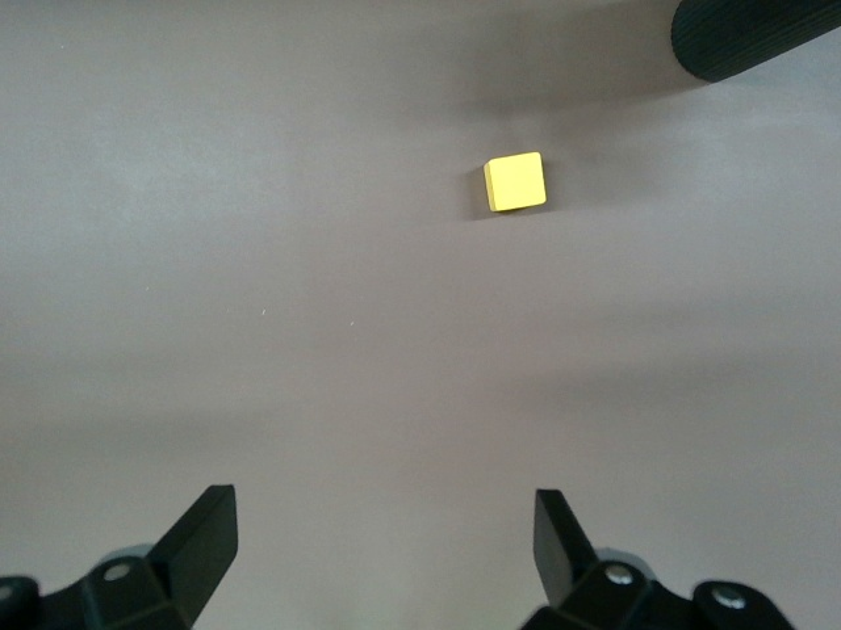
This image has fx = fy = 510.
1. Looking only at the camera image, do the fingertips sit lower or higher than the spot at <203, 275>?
lower
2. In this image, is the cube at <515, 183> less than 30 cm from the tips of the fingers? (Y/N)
N
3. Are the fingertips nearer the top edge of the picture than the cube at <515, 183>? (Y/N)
N
